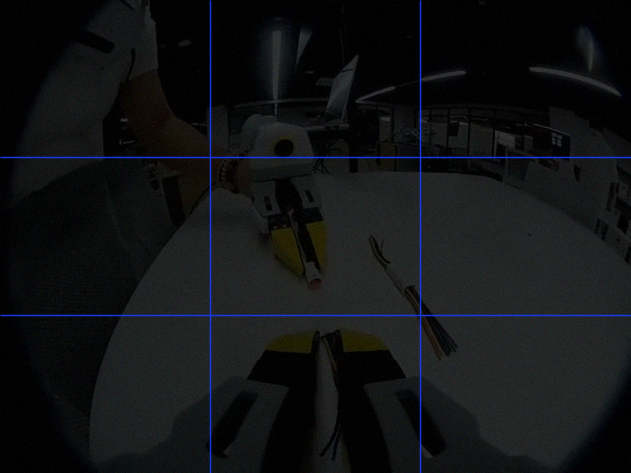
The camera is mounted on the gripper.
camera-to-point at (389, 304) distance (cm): 15
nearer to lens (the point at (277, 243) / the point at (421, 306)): point at (421, 306)
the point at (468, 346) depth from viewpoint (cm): 10
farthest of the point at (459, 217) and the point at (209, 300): point at (459, 217)
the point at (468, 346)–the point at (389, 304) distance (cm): 7
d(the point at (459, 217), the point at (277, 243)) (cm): 31
